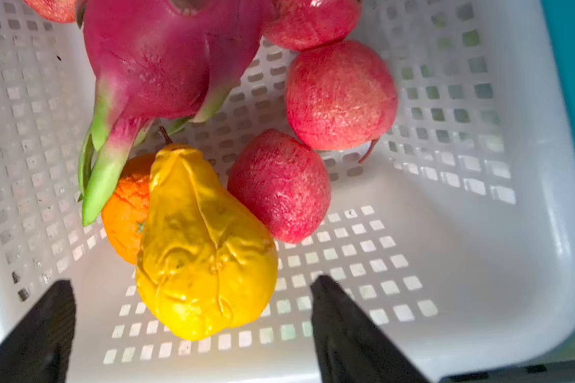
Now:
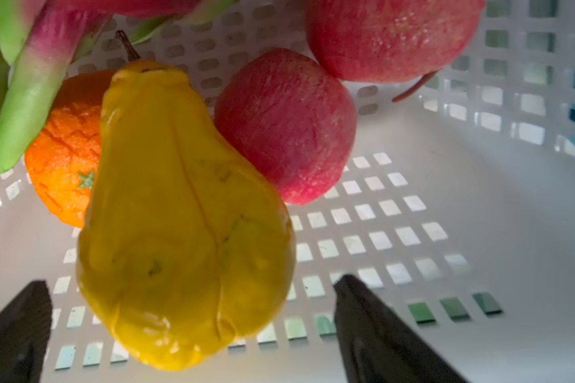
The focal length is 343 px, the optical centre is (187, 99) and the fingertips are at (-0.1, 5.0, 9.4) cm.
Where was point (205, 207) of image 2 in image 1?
[209, 229]
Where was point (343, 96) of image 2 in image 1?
[311, 160]
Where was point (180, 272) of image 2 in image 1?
[194, 269]
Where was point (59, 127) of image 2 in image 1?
[124, 191]
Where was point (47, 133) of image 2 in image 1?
[117, 195]
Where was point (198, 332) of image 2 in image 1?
[206, 306]
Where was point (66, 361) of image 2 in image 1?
[110, 359]
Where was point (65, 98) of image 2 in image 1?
[127, 171]
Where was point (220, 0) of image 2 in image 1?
[210, 108]
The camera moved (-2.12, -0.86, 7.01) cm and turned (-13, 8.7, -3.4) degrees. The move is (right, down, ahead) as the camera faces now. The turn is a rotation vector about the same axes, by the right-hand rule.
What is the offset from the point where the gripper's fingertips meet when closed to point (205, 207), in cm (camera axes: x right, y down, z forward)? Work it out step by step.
Same point in image 1: (209, 229)
Lens distortion: small
Without the rotation = (209, 229) rotated by (13, -8.7, 3.4) degrees = (152, 145)
Parallax in y = 145 - 207 = -62 px
Pixels from centre = 145 - 99 = 46 px
Depth = (focal length * move down - pixels from centre * move ahead) / parallax = (343 * (-0.86) - 46 * 7.01) / (-62) = (-294.98 - 322.46) / (-62) = -617.44 / (-62) = 10.0 cm
Right of the camera: about 0.5 cm
Down from the camera: about 2.9 cm
From the fingertips = (right, down, depth) - fingertips = (0.5, 2.9, 10.0) - (-0.1, 5.0, 9.4) = (0.6, -2.1, 0.6) cm
Is that point where the fingertips would close? maybe
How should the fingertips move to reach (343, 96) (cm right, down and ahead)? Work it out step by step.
Same point in image 1: (311, 160)
Lens distortion: small
Without the rotation = (311, 160) rotated by (13, -8.7, 3.4) degrees = (252, 86)
Parallax in x = 252 - 343 = -91 px
Pixels from centre = 252 - 187 = 65 px
Depth = (focal length * move right - pixels from centre * move ahead) / parallax = (343 * (-2.12) - 65 * 7.01) / (-91) = (-727.16 - 455.65) / (-91) = -1182.81 / (-91) = 13.0 cm
Right of the camera = (x - centre x) * depth / focal length = (343 - 187) * 13.0 / 343 = 5.9 cm
Down from the camera = (y - centre y) * depth / focal length = (96 - 99) * 13.0 / 343 = -0.1 cm
From the fingertips = (right, down, depth) - fingertips = (5.9, -0.1, 13.0) - (-0.1, 5.0, 9.4) = (6.0, -5.1, 3.6) cm
Is that point where the fingertips would close? no
